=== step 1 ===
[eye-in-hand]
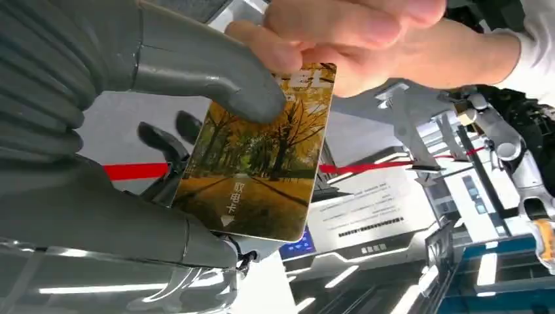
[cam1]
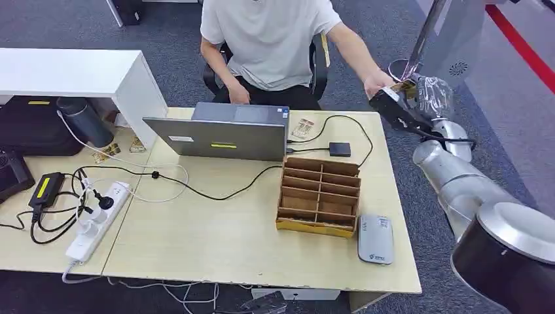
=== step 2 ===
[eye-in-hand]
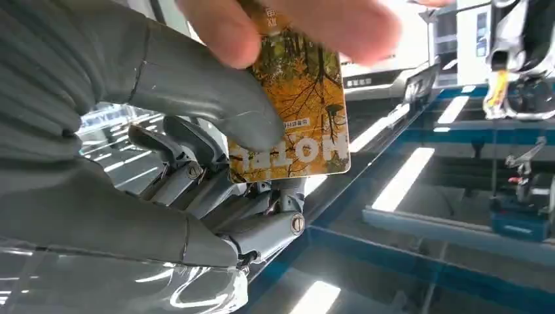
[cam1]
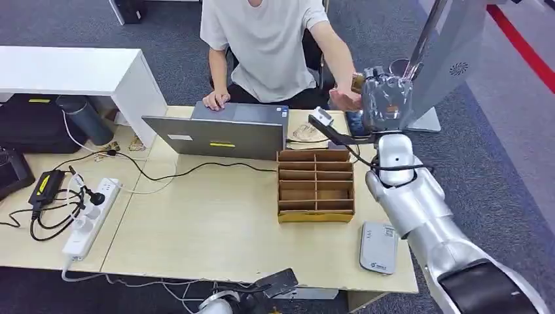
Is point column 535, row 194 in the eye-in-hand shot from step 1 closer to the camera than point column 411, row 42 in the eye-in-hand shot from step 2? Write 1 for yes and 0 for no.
1
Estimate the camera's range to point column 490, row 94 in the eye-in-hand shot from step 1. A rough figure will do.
1.4 meters.
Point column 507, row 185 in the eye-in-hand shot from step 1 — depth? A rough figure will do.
5.9 meters.
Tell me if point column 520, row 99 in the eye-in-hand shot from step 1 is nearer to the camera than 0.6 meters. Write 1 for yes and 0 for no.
0
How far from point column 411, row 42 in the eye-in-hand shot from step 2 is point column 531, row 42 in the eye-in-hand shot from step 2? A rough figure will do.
5.8 meters.
